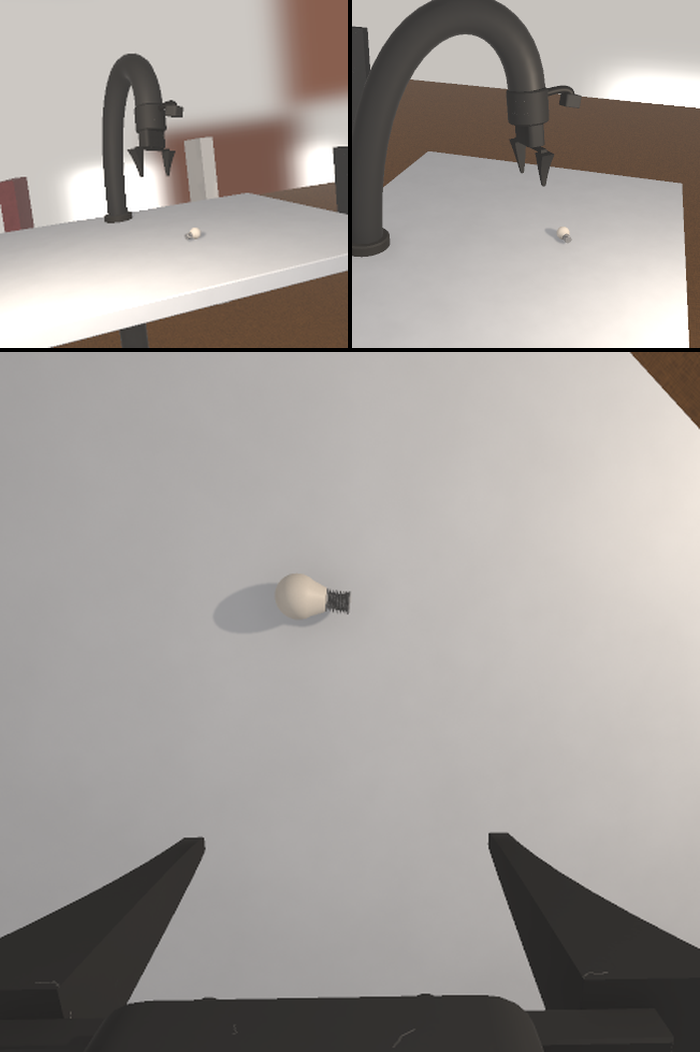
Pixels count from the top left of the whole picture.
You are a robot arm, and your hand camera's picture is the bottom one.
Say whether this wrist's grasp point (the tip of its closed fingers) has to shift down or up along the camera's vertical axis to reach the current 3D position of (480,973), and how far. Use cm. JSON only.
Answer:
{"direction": "down", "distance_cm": 16.2}

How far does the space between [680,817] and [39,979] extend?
383 millimetres

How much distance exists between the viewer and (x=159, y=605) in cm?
26.3

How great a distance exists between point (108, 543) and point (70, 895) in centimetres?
22.0

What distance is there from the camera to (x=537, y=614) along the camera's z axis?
0.277 meters

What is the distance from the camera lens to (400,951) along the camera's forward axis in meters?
0.316

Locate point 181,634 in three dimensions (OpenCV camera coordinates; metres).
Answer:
(-0.099, -0.041, 0.267)

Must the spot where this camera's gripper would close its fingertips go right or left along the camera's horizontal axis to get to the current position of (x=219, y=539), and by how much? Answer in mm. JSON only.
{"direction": "left", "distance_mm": 74}

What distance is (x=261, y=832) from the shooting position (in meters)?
0.292

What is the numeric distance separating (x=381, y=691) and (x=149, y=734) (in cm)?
14.6

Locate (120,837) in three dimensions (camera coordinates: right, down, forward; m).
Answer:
(-0.145, 0.085, 0.287)

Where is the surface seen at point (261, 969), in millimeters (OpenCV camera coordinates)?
(-61, 187, 311)

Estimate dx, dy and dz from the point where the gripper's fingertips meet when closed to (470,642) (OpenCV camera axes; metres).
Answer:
(0.079, -0.082, 0.141)

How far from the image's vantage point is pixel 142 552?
0.844 ft

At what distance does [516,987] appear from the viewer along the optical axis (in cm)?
32.8

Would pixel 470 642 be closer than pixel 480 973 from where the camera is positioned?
Yes

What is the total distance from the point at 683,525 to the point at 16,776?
44.9cm

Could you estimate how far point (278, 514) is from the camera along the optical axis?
0.258 m

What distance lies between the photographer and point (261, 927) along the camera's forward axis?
30.5 cm

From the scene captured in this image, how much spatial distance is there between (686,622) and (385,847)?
258 millimetres

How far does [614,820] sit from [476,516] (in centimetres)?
23.8

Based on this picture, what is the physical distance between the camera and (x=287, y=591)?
9.51 inches

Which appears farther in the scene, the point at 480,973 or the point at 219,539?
the point at 480,973
